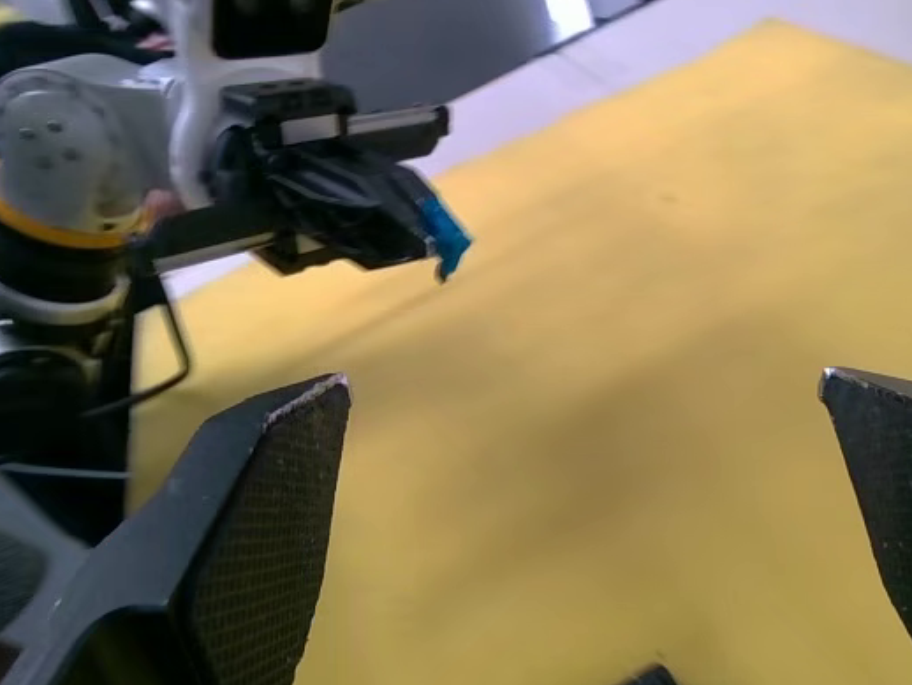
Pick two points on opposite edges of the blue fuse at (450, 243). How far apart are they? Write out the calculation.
Real size ≈ 2.0 cm
Edge pixels: (441, 203), (456, 268)
Apparent size = √((456 − 441)² + (268 − 203)²) = 67 px
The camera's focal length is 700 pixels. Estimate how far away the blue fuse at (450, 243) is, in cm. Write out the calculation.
Distance from the camera = focal length × real size / apparent size = 700 × 2.0 / 67 = 20.9 cm
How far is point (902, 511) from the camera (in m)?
0.083
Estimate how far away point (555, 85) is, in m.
0.564
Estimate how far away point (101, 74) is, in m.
0.270
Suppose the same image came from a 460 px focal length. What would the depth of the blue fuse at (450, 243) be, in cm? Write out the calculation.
Distance from the camera = focal length × real size / apparent size = 460 × 2.0 / 67 = 13.7 cm
